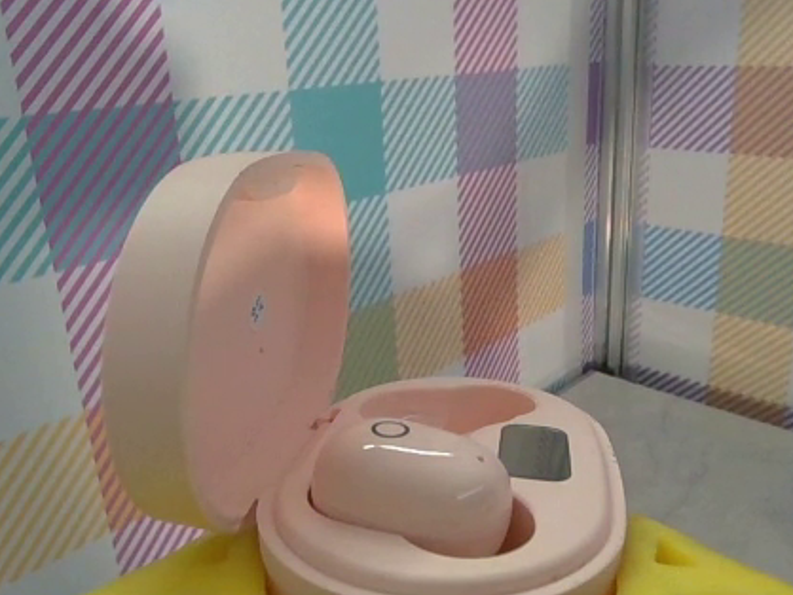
Question: Which direction of camera yaw, right or left, would bring the pink charging case at [228, 304] closer to the middle of the image?
Answer: Left

Question: Is the left half of the image free of the part of the pink charging case at [228, 304]?
Answer: No

